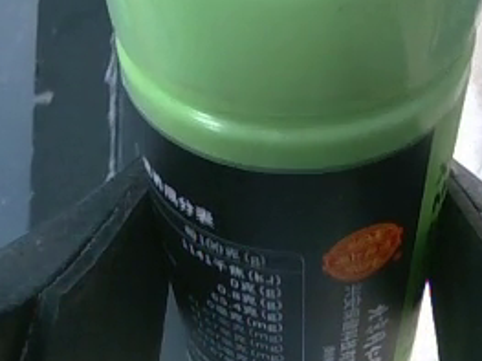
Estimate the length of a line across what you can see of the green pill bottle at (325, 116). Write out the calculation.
True size ~ 4.4 cm
Edges: (122, 77), (453, 141)
Size in pixels = sqrt((453 - 122)**2 + (141 - 77)**2) = 337 px
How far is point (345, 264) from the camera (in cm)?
10.0
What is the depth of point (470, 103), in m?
0.283
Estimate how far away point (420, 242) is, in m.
0.110
